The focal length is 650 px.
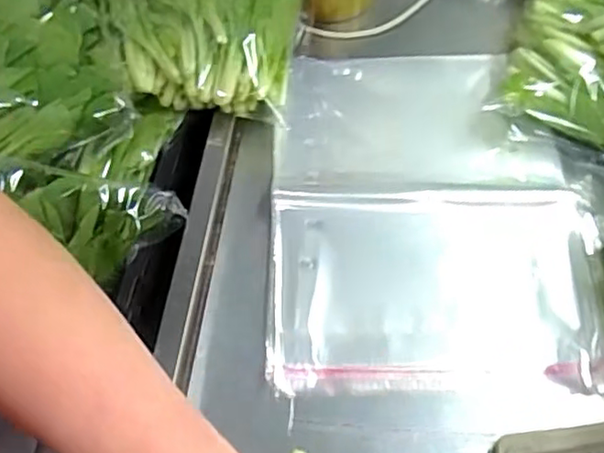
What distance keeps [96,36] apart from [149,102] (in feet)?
0.224

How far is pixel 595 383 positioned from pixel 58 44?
1.576 ft

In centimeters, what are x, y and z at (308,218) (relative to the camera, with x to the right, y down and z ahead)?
(0.5, -0.6, 53.0)

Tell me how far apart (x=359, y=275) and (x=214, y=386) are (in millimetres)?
140

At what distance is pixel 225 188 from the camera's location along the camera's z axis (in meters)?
0.567

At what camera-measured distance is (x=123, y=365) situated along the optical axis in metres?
0.331

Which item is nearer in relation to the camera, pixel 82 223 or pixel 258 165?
pixel 82 223

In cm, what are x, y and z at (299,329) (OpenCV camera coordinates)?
(-0.2, 7.7, 48.4)

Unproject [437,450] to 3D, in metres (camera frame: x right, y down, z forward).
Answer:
(0.093, 0.154, 0.448)

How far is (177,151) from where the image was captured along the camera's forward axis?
22.82 inches

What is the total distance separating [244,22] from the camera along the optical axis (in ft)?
1.927

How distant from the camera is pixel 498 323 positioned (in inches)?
19.21

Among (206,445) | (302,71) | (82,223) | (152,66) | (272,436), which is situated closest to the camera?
(206,445)

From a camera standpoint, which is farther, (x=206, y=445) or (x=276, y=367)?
(x=276, y=367)

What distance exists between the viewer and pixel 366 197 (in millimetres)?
535

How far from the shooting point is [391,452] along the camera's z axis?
0.443 meters

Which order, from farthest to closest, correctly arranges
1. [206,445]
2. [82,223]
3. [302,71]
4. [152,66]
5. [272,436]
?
[302,71], [152,66], [82,223], [272,436], [206,445]

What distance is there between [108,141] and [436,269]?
29.3 cm

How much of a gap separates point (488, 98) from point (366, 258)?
0.181m

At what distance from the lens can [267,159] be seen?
0.570 m

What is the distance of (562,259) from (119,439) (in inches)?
13.80

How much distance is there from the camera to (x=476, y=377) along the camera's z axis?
0.467 meters
